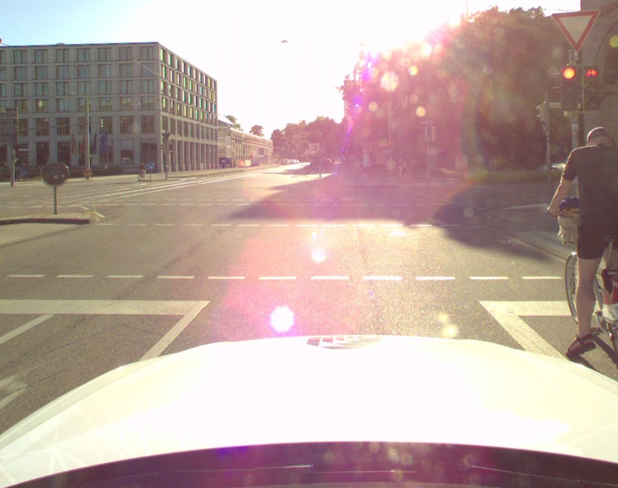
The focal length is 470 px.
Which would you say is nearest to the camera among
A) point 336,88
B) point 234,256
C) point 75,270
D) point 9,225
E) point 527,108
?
point 75,270

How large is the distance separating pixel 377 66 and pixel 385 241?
42.0 meters

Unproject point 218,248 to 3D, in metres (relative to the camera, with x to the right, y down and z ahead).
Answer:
(-1.61, 0.04, 8.62)

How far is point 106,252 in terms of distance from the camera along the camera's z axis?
8.48 metres

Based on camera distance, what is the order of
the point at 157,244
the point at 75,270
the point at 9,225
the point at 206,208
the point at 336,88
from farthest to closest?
1. the point at 336,88
2. the point at 206,208
3. the point at 9,225
4. the point at 157,244
5. the point at 75,270

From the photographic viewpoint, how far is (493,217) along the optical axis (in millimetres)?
12130

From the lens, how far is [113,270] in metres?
7.07

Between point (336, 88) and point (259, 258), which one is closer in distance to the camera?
point (259, 258)

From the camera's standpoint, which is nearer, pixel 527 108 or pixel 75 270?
pixel 75 270

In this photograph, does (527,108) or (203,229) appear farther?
(527,108)

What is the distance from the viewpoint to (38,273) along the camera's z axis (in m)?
7.09

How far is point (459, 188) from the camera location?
22.0 metres

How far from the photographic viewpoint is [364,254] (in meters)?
7.93

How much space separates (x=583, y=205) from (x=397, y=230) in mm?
7075

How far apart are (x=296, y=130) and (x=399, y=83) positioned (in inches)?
1366

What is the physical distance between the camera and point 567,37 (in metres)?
7.79

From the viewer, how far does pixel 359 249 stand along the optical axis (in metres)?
8.29

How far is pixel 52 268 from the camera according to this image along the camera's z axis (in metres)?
7.21

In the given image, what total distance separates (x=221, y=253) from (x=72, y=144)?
8050cm

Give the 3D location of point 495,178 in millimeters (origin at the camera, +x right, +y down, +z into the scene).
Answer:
(9763, -3344, 23796)

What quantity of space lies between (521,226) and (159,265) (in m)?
7.58

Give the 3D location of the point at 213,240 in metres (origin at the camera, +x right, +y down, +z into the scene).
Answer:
(-1.87, -0.11, 9.50)

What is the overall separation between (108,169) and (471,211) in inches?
2848
